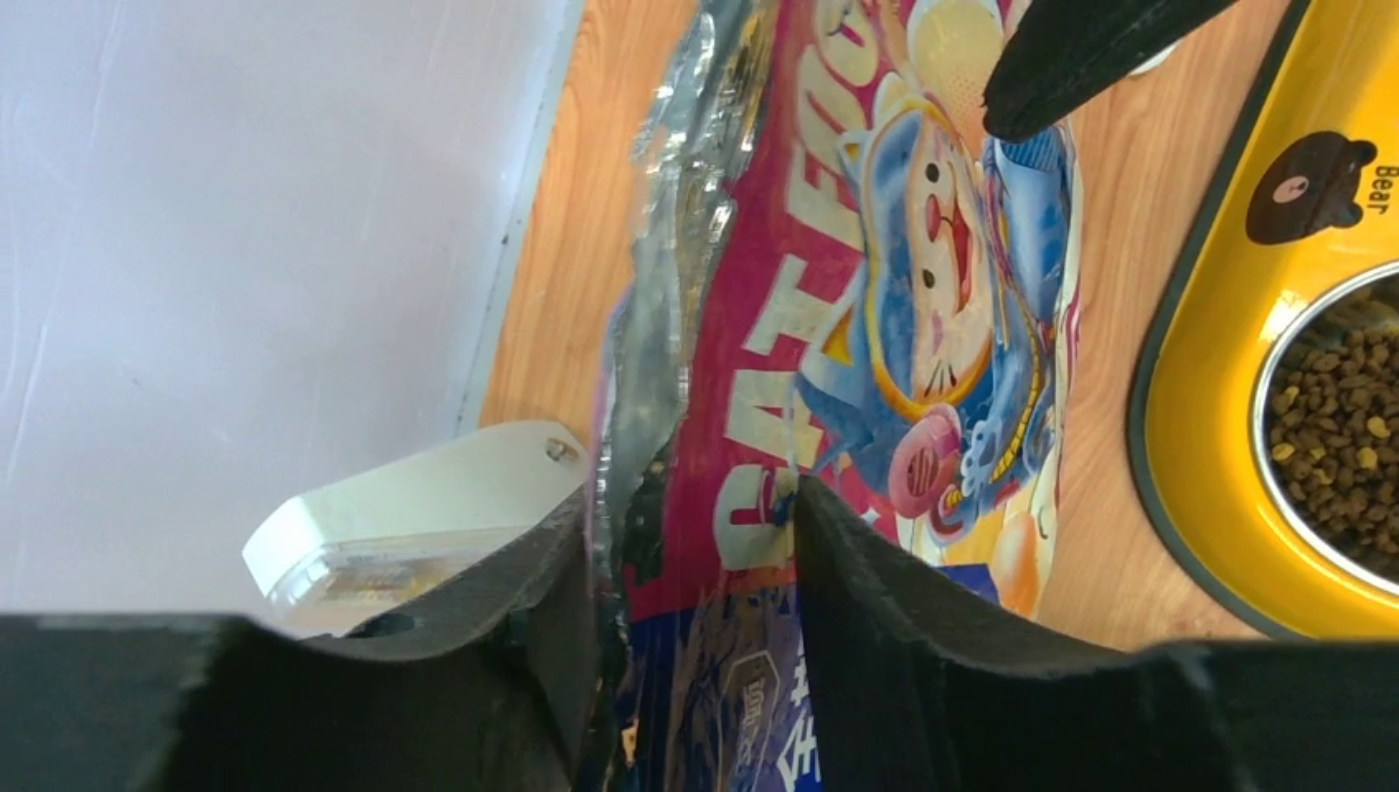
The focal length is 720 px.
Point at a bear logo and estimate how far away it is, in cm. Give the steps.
Location: (1304, 205)
Endpoints: (1299, 239), (1324, 133)
Size in the image = √((1324 - 1299)² + (239 - 133)²) = 109 px
Actual size ≈ 4.8 cm
Distance = focal length · actual size / size in the image = 720 · 4.8 / 109 = 31.7 cm
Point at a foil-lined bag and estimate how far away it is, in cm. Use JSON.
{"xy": [842, 339], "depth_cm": 14.4}
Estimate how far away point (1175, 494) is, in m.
0.33
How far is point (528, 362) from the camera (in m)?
0.48
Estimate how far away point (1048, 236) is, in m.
0.24
